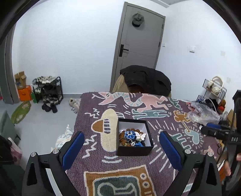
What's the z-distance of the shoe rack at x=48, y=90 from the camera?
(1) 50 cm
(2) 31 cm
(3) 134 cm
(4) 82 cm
3
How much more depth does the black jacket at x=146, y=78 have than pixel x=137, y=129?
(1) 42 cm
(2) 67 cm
1
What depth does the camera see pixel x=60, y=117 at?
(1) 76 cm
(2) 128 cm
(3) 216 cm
2
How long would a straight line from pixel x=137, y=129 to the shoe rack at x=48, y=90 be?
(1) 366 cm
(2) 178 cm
2
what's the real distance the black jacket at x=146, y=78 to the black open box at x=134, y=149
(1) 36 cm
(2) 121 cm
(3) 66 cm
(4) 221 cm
3
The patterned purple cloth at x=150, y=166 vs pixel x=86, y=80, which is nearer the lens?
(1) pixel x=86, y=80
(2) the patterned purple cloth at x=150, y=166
2
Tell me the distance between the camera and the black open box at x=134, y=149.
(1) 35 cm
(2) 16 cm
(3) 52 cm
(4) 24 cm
4
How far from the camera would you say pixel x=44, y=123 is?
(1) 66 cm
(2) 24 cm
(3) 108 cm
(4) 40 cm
3
